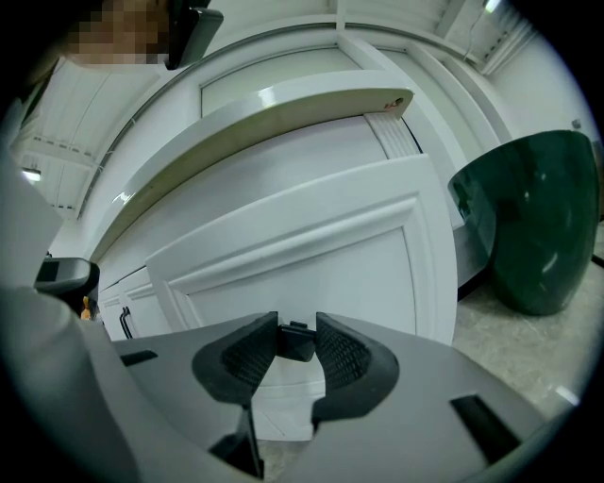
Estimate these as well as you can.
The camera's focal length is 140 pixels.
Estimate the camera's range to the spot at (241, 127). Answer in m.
0.12 m, roughly.

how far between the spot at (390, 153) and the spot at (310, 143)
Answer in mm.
~95 mm

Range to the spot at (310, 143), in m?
It's 0.15 m away.

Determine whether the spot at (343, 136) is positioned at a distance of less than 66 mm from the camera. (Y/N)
N.

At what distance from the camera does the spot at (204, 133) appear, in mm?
About 110 mm.

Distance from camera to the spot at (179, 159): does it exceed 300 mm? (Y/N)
N.

